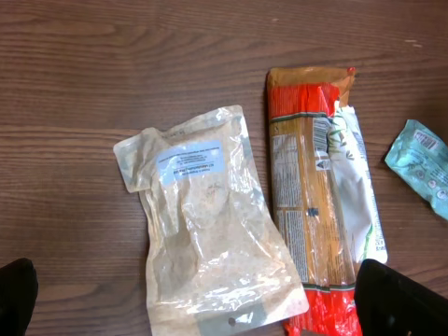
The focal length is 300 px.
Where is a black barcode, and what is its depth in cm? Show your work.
Pixel: (321, 121)
Opposite edges: (321, 118), (321, 150)
Size in the image = 150 - 118 = 32 px
Physical size: about 3.4 cm
Depth = focal length * physical size / size in the image = 300 * 3.4 / 32 = 31.9 cm
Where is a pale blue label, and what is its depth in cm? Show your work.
Pixel: (194, 159)
Opposite edges: (186, 144), (193, 175)
Size in the image = sqrt((193 - 186)^2 + (175 - 144)^2) = 32 px
Physical size: about 3.2 cm
Depth = focal length * physical size / size in the image = 300 * 3.2 / 32 = 30.0 cm
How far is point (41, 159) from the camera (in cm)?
31.4
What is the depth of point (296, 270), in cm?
31.5
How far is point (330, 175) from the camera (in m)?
0.310
